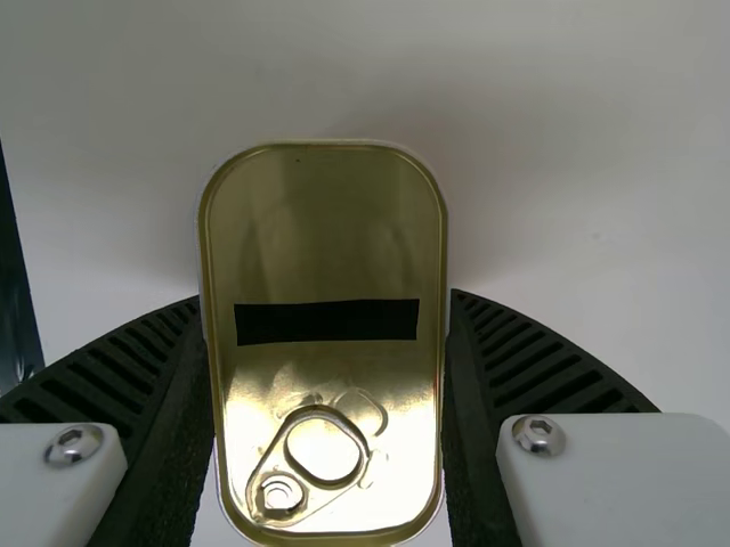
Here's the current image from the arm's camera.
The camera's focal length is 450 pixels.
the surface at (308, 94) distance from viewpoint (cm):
14
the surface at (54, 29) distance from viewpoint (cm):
13
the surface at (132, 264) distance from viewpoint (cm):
15
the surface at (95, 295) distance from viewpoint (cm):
15
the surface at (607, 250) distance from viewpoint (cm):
15
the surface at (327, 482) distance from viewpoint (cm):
11
